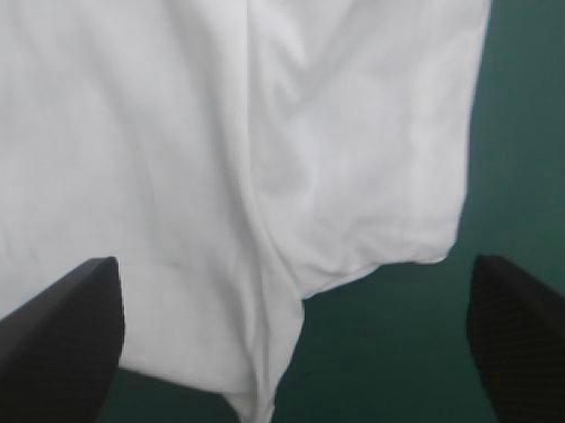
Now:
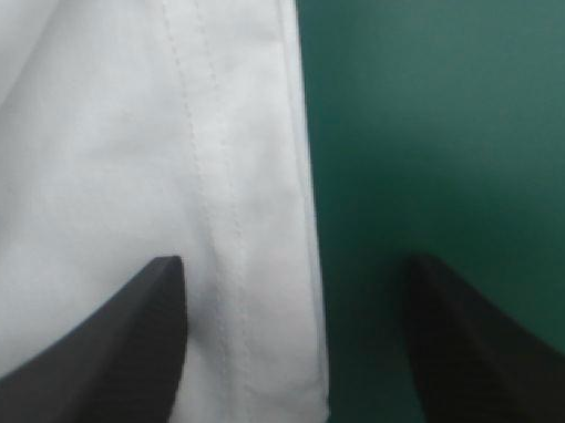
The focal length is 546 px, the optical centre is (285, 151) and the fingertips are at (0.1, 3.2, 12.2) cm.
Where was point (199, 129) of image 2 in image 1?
[422, 69]
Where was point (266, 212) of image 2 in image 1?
[446, 119]
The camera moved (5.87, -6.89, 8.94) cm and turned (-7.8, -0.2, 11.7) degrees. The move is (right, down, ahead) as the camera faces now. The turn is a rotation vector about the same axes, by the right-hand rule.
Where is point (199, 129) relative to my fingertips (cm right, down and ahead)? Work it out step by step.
Same point in image 1: (422, 69)
Lens distortion: small
Corrected for the turn = (422, 69) rotated by (7.8, 0.2, -11.7) degrees = (401, -36)
Parallax in x = 401 - 199 = 202 px
Pixels from centre = 401 - 285 = 116 px
Depth = (focal length × move right - pixels from centre × move ahead) / parallax = (546 × 5.87 - 116 × 8.94) / 202 = (3205.02 - 1037.04) / 202 = 2167.98 / 202 = 10.7 cm
Right of the camera = (x - centre x) × depth / focal length = (199 - 285) × 10.7 / 546 = -1.7 cm
Down from the camera = (y - centre y) × depth / focal length = (129 - 151) × 10.7 / 546 = -0.4 cm
From the fingertips = (right, down, depth) - fingertips = (-1.7, -0.4, 10.7) - (0.1, 3.2, 12.2) = (-1.8, -3.6, -1.5) cm
Would closing now pinch that exact spot? no
